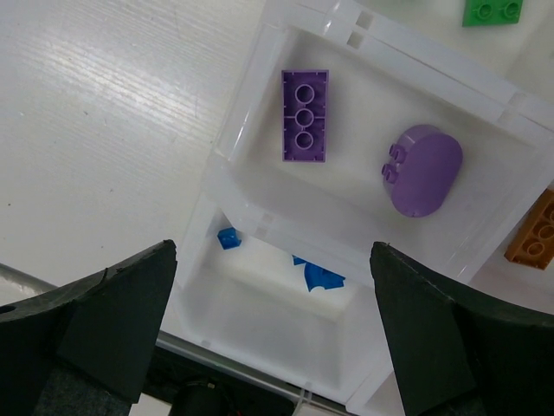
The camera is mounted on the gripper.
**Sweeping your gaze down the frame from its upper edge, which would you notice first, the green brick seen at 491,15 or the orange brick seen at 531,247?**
the green brick

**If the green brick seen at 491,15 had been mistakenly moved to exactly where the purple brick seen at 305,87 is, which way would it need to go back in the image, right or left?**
right

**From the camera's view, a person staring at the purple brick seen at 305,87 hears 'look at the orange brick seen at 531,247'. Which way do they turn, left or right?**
right

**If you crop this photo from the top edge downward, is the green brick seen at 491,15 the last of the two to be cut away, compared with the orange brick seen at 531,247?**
no

